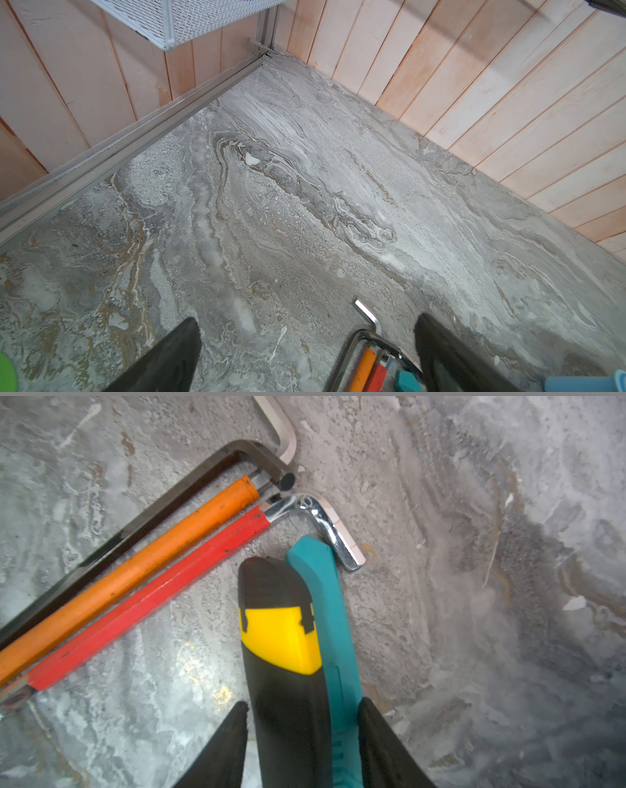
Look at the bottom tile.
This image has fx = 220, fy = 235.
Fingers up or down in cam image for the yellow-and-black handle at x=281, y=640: up
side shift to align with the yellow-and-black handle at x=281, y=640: 5mm left
